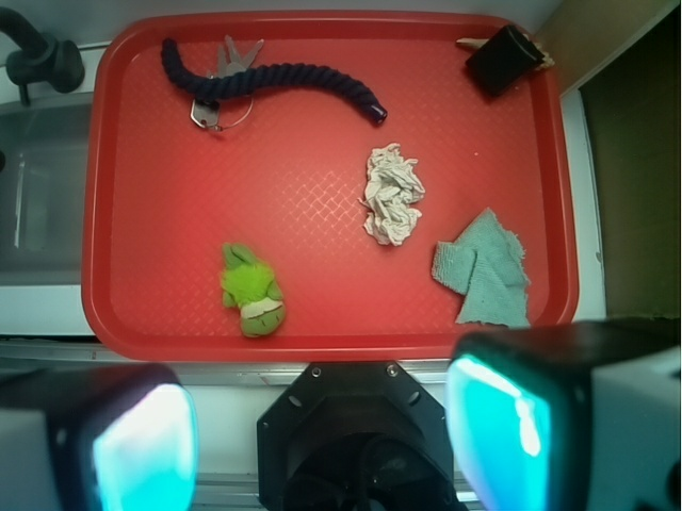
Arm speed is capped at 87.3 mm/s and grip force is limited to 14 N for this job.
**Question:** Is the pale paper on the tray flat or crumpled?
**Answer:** Crumpled up

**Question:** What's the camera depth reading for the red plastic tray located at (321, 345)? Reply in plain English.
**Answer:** The red plastic tray located at (321, 345) is at a depth of 0.273 metres.

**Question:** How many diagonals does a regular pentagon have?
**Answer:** A regular pentagon has five diagonals.

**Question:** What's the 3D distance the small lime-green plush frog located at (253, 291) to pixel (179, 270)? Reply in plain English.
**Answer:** The vector from the small lime-green plush frog located at (253, 291) to pixel (179, 270) has a length of 0.075 metres.

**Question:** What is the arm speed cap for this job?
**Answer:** The arm speed cap is 87.3 mm/s.

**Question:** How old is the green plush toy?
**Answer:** I can't tell its age from a photo.

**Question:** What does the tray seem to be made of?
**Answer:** It seems to be made of plastic.

